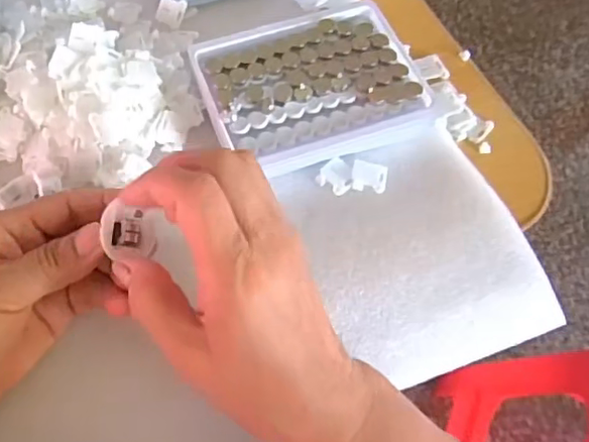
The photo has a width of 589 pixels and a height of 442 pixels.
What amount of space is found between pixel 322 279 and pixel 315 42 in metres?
0.148

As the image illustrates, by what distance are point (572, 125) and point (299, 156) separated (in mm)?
1151

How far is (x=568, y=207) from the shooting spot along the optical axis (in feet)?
4.079

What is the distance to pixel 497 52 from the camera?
1.404 meters

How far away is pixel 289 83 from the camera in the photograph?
14.09 inches

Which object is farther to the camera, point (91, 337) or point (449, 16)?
point (449, 16)

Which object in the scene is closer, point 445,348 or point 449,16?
point 445,348

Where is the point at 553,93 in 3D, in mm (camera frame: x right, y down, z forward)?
(552, -282, 1358)

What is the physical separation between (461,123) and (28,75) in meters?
0.280

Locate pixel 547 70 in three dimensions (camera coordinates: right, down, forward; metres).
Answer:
(0.558, -0.344, 1.398)

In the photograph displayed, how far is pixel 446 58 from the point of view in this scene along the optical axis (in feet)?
1.405

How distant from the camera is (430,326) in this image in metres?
0.342

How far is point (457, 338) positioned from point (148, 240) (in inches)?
6.92

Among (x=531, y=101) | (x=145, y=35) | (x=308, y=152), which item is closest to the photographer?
(x=308, y=152)

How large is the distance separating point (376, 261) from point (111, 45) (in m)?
0.212

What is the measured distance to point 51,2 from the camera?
0.387 m

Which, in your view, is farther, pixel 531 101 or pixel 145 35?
pixel 531 101

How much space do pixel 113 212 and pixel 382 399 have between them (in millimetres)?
145

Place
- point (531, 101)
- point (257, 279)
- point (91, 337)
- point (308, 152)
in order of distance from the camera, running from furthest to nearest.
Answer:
point (531, 101) > point (308, 152) > point (91, 337) > point (257, 279)

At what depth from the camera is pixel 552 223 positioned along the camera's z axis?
48.20 inches

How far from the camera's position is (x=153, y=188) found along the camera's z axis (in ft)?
0.769

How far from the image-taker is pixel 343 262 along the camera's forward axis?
1.122 ft

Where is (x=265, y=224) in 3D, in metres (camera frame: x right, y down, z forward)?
(-0.013, 0.001, 0.246)
